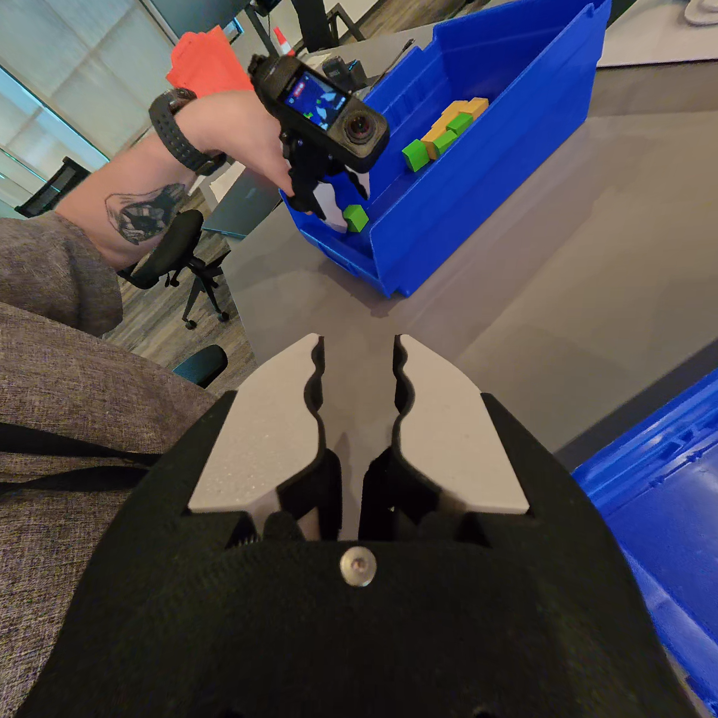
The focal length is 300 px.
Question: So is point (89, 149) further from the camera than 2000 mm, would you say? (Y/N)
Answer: Y.

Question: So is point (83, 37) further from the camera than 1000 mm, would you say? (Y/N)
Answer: Y.

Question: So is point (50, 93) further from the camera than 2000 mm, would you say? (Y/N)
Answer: Y.

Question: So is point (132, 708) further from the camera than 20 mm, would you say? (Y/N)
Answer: Y.

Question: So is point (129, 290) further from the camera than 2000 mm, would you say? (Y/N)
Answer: Y.

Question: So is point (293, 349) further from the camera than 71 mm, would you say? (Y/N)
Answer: Y.

